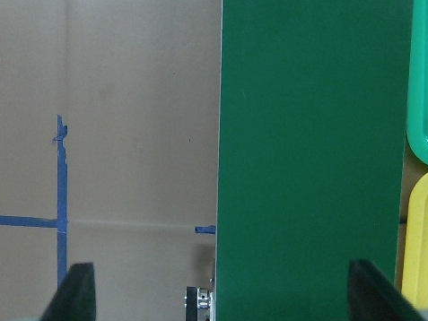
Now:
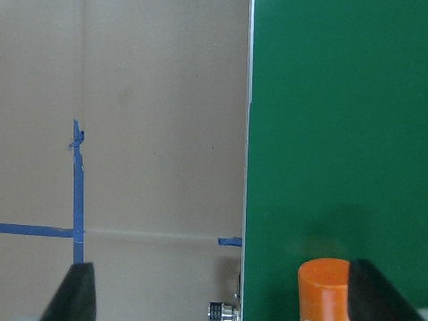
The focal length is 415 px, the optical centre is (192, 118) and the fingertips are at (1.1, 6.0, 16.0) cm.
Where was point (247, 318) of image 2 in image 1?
[220, 309]
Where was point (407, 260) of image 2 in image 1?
[366, 244]
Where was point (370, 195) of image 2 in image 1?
[331, 188]
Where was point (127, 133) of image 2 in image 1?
[109, 127]
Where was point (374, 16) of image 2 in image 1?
[331, 22]
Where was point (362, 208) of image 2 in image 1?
[324, 199]
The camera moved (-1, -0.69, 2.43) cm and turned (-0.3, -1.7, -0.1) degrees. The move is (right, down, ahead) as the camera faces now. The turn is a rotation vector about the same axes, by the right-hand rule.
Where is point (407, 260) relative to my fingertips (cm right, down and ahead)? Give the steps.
Match in image 1: (366, 244)
Lens distortion: small
Corrected for the turn = (366, 244) rotated by (0.3, 1.7, 0.1) degrees = (380, 244)
Disparity in x = 380 - 407 = -27 px
Pixels from centre = 380 - 192 = 188 px
Depth = (focal length · move right - pixels from centre · move ahead) / disparity = (415 · (-1) - 188 · 2.43) / (-27) = (-415 - 456.84) / (-27) = -871.84 / (-27) = 32.3 cm
Right of the camera ≈ 16.9 cm
Down from the camera ≈ 11.1 cm
Offset = (right, down, depth) - fingertips = (16.9, 11.1, 32.3) - (1.1, 6.0, 16.0) = (15.8, 5.1, 16.3) cm
Would closing now pinch that exact spot? no
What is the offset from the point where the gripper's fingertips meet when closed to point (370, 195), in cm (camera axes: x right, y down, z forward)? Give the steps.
Match in image 1: (331, 188)
Lens distortion: small
Corrected for the turn = (331, 188) rotated by (0.3, 1.7, 0.1) degrees = (345, 187)
Disparity in x = 345 - 370 = -25 px
Pixels from centre = 345 - 192 = 153 px
Depth = (focal length · move right - pixels from centre · move ahead) / disparity = (415 · (-1) - 153 · 2.43) / (-25) = (-415 - 371.79) / (-25) = -786.79 / (-25) = 31.5 cm
Right of the camera = (x - centre x) · depth / focal length = (370 - 192) · 31.5 / 415 = 13.5 cm
Down from the camera = (y - centre y) · depth / focal length = (195 - 118) · 31.5 / 415 = 5.8 cm
Offset = (right, down, depth) - fingertips = (13.5, 5.8, 31.5) - (1.1, 6.0, 16.0) = (12.4, -0.2, 15.5) cm
Would closing now pinch that exact spot? no
